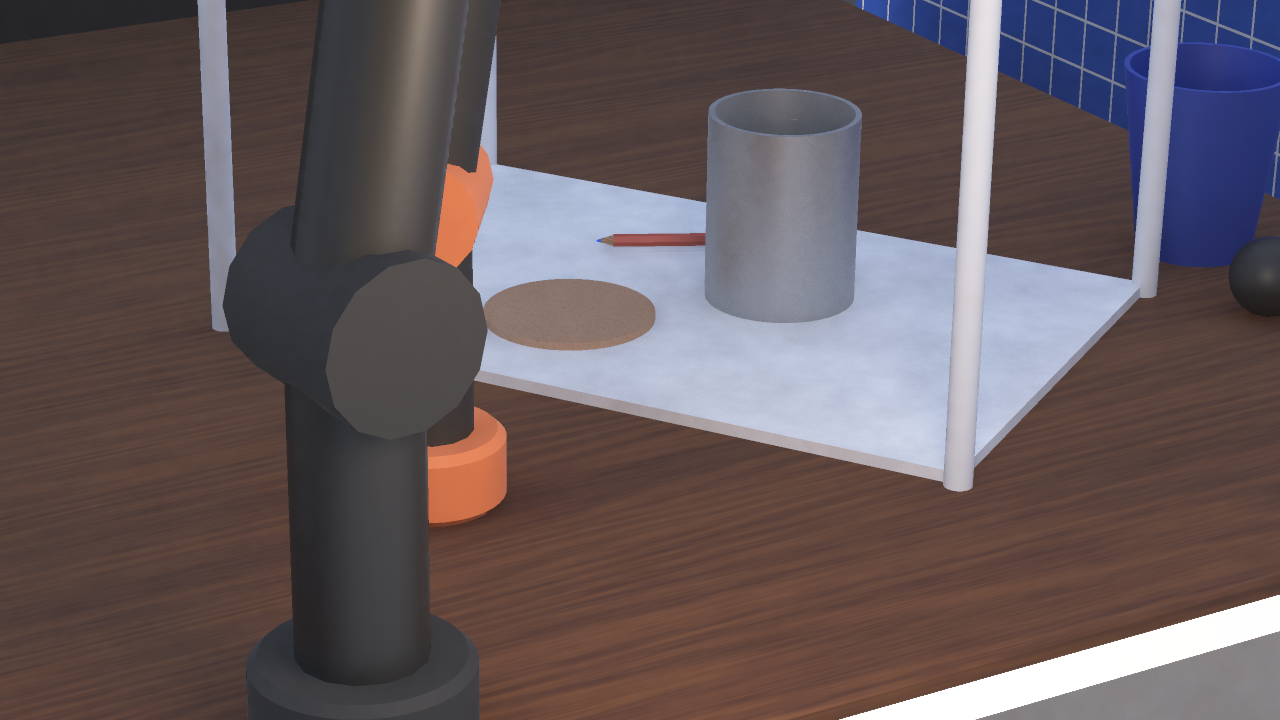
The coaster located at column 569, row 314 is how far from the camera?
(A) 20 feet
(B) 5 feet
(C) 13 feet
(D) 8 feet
(B) 5 feet

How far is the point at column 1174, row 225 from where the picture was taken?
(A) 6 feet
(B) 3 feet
(A) 6 feet

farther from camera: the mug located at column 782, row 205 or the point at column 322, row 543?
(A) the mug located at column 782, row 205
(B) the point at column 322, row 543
(A) the mug located at column 782, row 205

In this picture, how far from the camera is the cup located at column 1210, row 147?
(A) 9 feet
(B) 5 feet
(B) 5 feet

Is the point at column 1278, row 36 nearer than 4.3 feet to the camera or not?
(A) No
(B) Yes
(A) No

